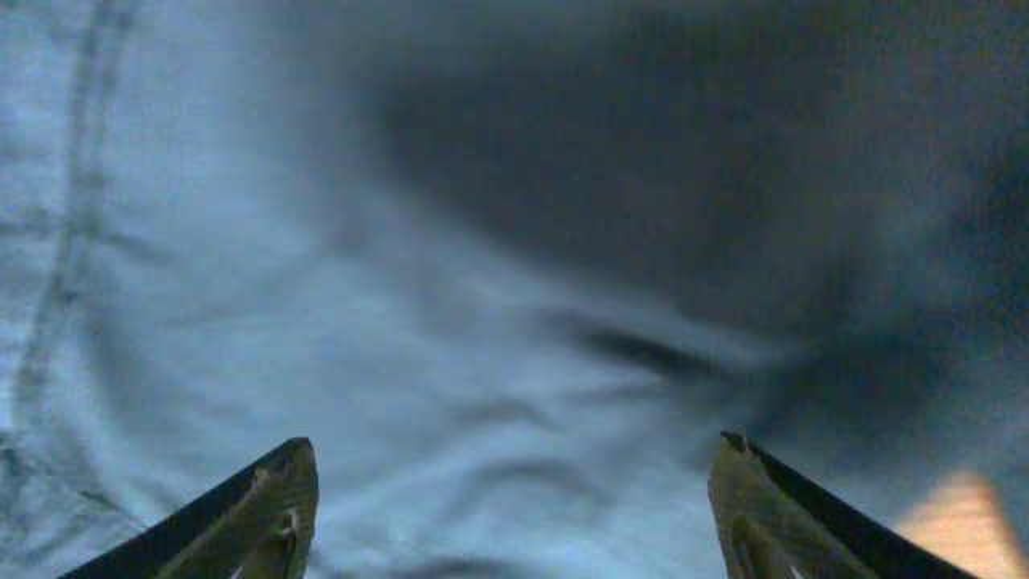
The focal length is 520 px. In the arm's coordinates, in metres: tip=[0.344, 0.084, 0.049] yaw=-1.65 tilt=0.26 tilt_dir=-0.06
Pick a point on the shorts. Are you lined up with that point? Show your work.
Shorts: at (402, 275)
Where the gripper would land: (511, 371)
Offset right in the picture ≈ -0.031 m
Offset up in the picture ≈ 0.029 m
Picture right, in the arm's axes = (cos(yaw), sin(yaw)) = (cos(-1.65), sin(-1.65)) = (-0.079, -0.997)
Picture up, in the arm's axes = (-sin(yaw), cos(yaw)) = (0.997, -0.079)
Move = offset right * picture right + offset up * picture up = -0.031 * (-0.079, -0.997) + 0.029 * (0.997, -0.079) = (0.031, 0.029) m
New position = tip + move = (0.344, 0.084) + (0.031, 0.029) = (0.375, 0.113) m
Length of the move = sqrt(0.031^2 + 0.029^2) = 0.042 m
Lined up (within 0.02 m)? 0.042 >= 0.02, so no
